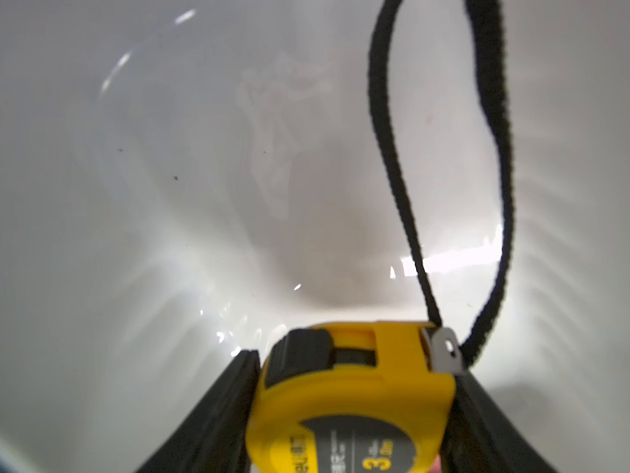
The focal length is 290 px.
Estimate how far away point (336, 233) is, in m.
0.116
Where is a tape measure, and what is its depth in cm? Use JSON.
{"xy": [355, 390], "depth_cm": 6.7}
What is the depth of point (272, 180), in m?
0.108
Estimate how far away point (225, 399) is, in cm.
7.3
